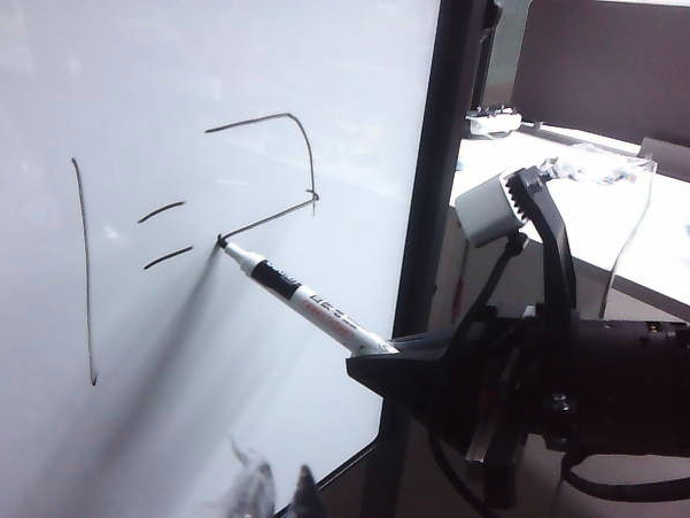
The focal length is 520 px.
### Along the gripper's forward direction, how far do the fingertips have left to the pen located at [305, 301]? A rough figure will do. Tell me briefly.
19 cm from the fingertips.

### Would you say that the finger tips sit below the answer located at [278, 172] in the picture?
Yes.

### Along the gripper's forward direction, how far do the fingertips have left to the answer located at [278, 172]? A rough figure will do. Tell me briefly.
25 cm from the fingertips.

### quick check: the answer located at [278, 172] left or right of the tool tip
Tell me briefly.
Going by the photo, left.

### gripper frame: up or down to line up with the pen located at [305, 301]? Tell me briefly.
Move down.

